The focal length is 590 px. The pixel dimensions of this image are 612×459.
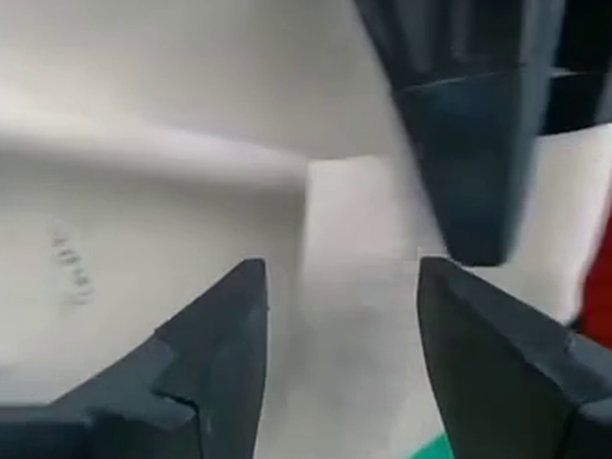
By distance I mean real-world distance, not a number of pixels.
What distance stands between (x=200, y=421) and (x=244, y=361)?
0.071 feet

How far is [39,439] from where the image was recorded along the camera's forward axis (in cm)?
3.4

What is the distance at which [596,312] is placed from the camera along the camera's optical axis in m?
0.290

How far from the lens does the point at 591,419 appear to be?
2.31 inches

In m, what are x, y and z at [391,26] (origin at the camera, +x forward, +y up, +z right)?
(0.120, 0.042, 0.018)

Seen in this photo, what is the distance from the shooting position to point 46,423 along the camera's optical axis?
35 millimetres

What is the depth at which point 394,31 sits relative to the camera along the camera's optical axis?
0.120m

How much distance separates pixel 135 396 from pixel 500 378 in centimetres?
4.5

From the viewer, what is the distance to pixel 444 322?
3.68 inches

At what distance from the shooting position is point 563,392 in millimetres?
63

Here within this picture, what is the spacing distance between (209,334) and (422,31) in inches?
3.09

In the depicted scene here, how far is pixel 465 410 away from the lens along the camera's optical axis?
0.087m

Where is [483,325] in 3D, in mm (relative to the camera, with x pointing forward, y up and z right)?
(80, -13, 24)

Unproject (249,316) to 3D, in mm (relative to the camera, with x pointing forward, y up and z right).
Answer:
(82, -12, -8)

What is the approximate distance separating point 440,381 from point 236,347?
0.039m

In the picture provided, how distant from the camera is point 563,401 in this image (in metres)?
0.063
